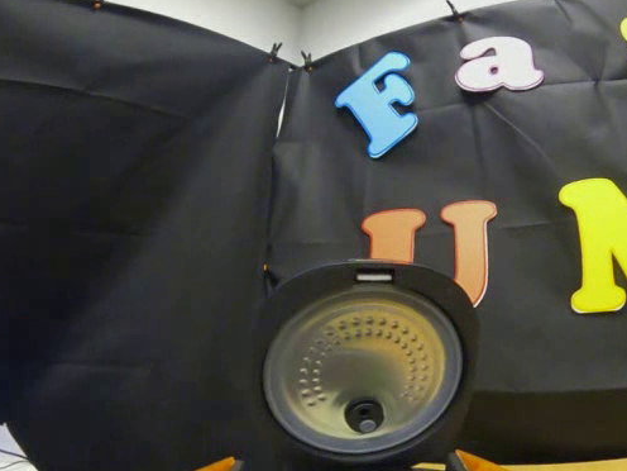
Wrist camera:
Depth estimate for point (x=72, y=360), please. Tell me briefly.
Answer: Seen from the camera, point (x=72, y=360) lies at a depth of 701 mm.
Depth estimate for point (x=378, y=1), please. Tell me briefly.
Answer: Seen from the camera, point (x=378, y=1) lies at a depth of 1575 mm.
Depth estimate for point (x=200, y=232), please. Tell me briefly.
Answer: Seen from the camera, point (x=200, y=232) lies at a depth of 961 mm.
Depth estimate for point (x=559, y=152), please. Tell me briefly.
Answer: Seen from the camera, point (x=559, y=152) lies at a depth of 701 mm.
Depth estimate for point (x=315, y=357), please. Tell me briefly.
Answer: Seen from the camera, point (x=315, y=357) lies at a depth of 343 mm.
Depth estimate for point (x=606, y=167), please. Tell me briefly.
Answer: Seen from the camera, point (x=606, y=167) lies at a depth of 627 mm.
